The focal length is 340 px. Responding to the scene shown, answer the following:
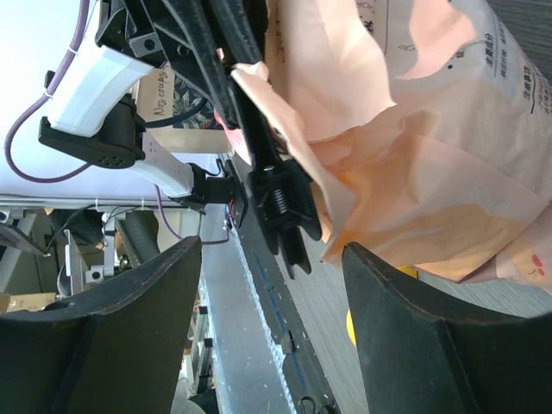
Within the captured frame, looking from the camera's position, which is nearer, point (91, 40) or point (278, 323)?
point (91, 40)

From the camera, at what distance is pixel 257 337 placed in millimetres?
634

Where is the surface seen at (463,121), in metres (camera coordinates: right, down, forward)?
(0.079, -0.036, 0.142)

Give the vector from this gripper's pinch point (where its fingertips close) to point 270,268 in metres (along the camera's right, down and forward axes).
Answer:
(-0.009, 0.089, 0.434)

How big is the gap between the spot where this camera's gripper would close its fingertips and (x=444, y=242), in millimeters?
83

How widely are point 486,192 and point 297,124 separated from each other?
3.68 inches

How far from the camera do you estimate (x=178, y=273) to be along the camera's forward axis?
0.390 feet

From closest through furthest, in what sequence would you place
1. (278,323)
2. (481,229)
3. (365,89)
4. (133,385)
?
(133,385), (365,89), (481,229), (278,323)

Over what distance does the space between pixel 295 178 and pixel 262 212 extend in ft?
0.06

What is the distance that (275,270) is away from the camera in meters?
0.56

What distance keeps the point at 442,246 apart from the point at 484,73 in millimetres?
79

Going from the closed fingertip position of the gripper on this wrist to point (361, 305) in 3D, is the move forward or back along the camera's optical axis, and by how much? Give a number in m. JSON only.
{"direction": "back", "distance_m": 0.031}

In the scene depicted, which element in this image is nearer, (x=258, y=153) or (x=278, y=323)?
(x=258, y=153)

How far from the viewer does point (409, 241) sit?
0.16 metres

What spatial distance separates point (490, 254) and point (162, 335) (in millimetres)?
158

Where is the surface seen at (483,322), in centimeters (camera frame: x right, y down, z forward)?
(3.7, 2.1, 6.0)

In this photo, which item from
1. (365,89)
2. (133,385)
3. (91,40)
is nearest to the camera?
(133,385)

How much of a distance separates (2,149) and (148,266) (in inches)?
35.28

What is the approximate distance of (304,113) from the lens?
135mm

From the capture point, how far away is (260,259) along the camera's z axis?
62.9cm

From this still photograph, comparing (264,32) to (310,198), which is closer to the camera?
(310,198)

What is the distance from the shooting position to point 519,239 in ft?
0.56

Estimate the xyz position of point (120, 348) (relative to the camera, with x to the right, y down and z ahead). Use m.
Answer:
(-0.035, 0.032, 0.075)

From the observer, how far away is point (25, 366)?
0.05 m

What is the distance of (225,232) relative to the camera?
0.87 meters

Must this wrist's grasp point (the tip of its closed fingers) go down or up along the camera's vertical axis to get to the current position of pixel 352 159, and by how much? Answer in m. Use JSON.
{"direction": "up", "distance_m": 0.038}

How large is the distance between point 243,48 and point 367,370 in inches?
4.93
